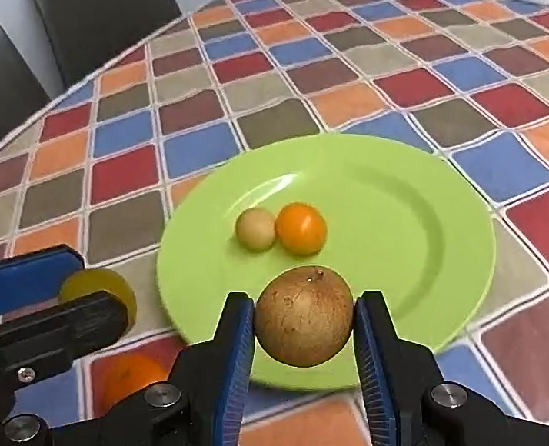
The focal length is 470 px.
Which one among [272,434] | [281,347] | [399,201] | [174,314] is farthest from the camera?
[399,201]

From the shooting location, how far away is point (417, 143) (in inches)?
15.51

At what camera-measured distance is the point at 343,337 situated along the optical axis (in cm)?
12.2

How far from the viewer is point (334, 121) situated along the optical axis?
1.433ft

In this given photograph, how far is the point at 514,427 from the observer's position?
0.071m

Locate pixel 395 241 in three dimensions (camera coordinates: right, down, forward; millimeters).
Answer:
(81, 13, 313)

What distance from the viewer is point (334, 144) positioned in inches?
14.93

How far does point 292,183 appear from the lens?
0.367m

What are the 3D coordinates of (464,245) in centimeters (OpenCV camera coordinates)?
(12.0, 1.6, 28.4)

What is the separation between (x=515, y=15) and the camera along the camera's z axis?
1.926ft

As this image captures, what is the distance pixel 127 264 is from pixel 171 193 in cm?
8.2

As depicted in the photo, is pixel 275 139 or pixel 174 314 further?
pixel 275 139

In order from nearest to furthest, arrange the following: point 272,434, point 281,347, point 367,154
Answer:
1. point 281,347
2. point 272,434
3. point 367,154

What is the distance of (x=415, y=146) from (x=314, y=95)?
0.452 ft

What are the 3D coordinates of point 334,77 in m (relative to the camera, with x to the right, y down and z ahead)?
(0.066, -0.160, 0.503)

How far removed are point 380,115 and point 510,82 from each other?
6.37 inches

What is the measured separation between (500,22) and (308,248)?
497 mm

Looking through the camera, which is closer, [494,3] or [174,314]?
[174,314]

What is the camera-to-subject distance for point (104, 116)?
52.1 centimetres

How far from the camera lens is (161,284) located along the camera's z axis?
0.295 meters

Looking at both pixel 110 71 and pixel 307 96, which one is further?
pixel 110 71

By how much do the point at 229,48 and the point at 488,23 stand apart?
36.5 cm

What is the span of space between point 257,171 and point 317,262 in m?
0.100
